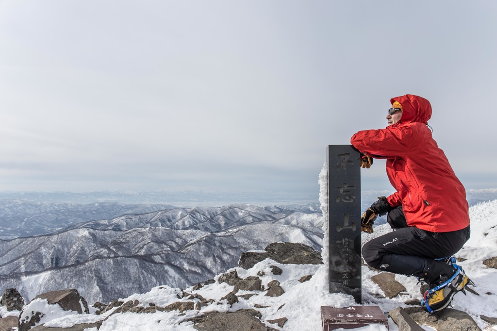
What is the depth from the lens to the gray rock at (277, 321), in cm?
463.3
